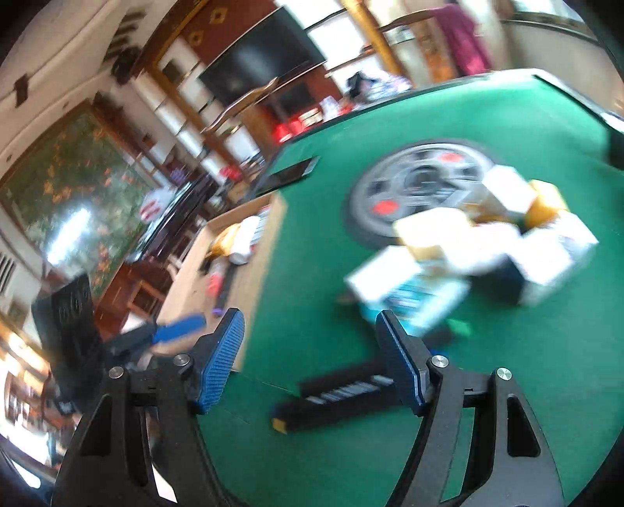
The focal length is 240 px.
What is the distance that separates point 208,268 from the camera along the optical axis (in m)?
0.413

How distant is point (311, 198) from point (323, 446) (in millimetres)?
358

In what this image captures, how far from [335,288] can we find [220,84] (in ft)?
8.431

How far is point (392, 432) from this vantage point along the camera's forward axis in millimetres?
128

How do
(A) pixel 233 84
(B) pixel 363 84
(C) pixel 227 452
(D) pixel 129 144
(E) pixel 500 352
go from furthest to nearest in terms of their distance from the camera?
(D) pixel 129 144, (A) pixel 233 84, (B) pixel 363 84, (C) pixel 227 452, (E) pixel 500 352

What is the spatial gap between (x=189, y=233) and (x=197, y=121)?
1477 millimetres

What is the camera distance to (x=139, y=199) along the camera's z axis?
8.295 ft

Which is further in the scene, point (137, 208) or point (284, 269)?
point (137, 208)

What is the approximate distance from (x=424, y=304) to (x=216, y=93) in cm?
270.6

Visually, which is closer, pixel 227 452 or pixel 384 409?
pixel 384 409

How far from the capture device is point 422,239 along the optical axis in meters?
0.185

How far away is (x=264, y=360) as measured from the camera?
236mm

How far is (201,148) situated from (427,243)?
3.224 m

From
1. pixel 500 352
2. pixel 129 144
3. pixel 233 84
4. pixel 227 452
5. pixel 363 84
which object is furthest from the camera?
pixel 129 144

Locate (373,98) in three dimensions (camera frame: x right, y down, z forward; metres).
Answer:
(0.486, -1.155, 1.475)

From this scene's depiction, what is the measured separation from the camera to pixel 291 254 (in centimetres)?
33.1

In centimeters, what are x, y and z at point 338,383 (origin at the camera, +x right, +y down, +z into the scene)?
(2.3, 9.8, 16.4)

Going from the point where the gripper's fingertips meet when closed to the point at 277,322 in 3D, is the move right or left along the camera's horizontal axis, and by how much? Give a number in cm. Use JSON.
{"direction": "left", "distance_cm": 3.5}

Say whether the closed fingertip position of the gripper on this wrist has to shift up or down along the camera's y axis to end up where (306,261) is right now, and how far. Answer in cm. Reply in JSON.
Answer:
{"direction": "up", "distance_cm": 2.7}

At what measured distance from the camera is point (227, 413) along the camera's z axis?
211 millimetres

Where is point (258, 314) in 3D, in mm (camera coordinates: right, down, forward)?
(-62, 74, 290)

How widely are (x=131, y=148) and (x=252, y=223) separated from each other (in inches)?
134.43

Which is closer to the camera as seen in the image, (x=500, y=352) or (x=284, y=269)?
(x=500, y=352)

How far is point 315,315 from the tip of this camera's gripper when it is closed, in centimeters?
11.5

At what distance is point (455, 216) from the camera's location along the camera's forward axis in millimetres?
187

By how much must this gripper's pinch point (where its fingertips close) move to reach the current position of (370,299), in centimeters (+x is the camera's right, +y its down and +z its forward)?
(4.7, -0.1, 5.2)

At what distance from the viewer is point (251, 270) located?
29.9 cm
